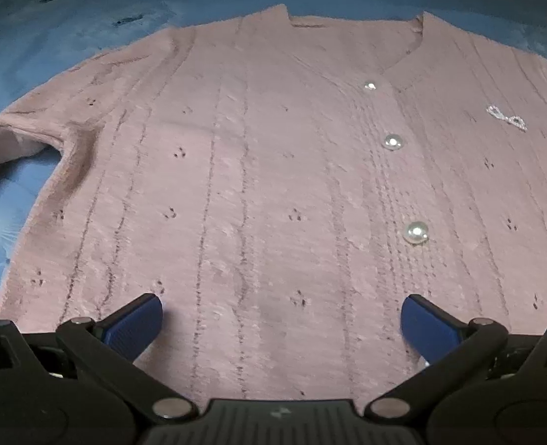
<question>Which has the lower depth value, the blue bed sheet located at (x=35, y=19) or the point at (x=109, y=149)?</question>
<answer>point at (x=109, y=149)</answer>
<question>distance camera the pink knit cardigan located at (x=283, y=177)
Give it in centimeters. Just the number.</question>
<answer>21.0</answer>
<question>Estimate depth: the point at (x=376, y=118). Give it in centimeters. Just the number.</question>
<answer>23.7</answer>
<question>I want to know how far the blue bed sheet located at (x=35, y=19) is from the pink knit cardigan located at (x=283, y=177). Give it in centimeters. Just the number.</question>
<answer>60.9</answer>
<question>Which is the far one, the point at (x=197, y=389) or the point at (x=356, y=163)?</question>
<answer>point at (x=356, y=163)</answer>
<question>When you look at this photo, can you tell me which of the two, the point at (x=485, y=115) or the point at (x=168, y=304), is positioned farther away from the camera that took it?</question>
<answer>point at (x=485, y=115)</answer>
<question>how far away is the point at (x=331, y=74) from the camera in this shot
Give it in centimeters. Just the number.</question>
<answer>27.7</answer>
